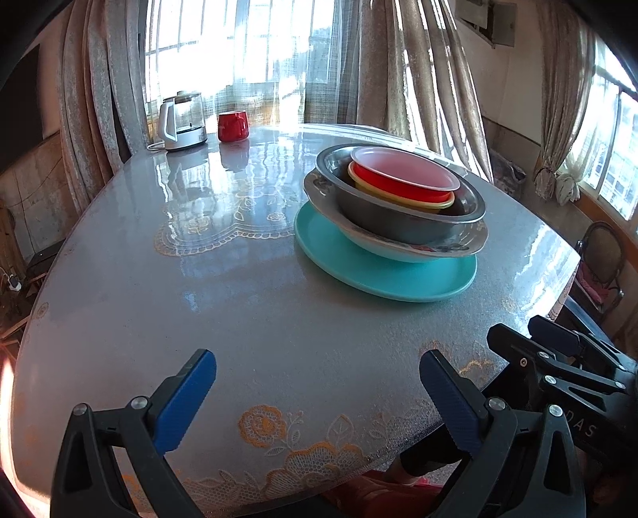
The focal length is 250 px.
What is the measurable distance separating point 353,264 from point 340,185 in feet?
0.23

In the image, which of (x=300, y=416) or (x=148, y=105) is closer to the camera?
(x=300, y=416)

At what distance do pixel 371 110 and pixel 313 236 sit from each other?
3.552ft

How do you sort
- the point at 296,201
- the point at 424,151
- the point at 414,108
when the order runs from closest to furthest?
the point at 296,201 < the point at 424,151 < the point at 414,108

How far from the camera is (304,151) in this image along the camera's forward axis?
49.7 centimetres

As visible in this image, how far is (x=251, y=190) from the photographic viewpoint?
1.075ft

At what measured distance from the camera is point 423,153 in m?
0.62

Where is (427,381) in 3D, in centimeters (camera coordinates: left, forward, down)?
(-4.9, 9.4, 4.7)

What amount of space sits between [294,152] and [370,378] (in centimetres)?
49.0

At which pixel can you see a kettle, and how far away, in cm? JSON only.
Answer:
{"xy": [179, 119], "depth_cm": 47.4}

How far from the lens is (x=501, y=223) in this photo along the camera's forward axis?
339 millimetres

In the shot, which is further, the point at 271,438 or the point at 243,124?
the point at 243,124

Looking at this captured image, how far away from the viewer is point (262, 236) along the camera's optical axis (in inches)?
9.67

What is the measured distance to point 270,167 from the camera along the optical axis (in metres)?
0.40

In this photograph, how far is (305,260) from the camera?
0.22 m

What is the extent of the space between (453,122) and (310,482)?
1.51 m

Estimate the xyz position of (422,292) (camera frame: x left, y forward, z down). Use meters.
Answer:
(-0.089, 0.194, 0.013)

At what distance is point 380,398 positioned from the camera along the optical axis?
13.4 cm
